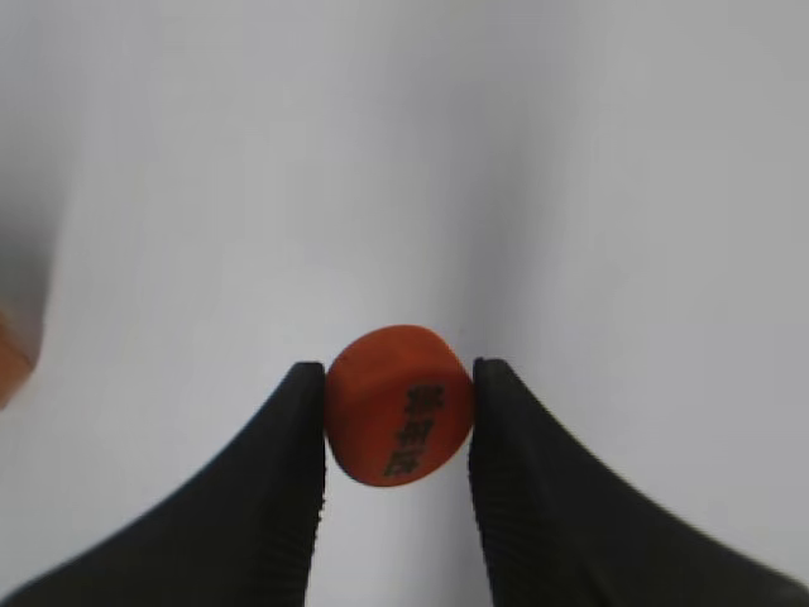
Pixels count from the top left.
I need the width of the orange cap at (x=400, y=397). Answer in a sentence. Width-wise, the orange cap at (x=400, y=397) comes in at 27 millimeters.
